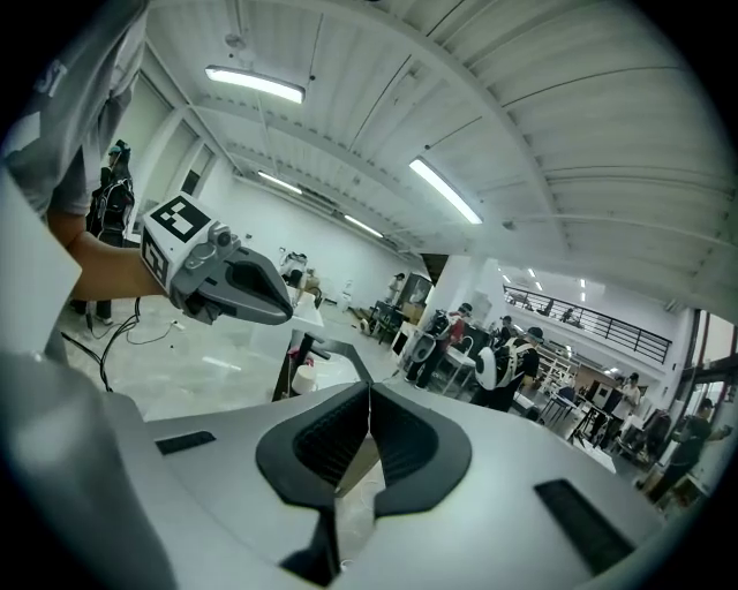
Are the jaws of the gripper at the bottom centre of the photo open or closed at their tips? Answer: Closed
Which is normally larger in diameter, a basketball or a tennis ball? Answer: A basketball
Along the viewing direction, how far away is the spot at (305,378)? Answer in m. Format: JSON Answer: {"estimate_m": 0.61}
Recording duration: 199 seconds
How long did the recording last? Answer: 199 seconds
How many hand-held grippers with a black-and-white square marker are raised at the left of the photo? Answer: There is one.
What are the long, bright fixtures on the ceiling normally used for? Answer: They are used to light the room.
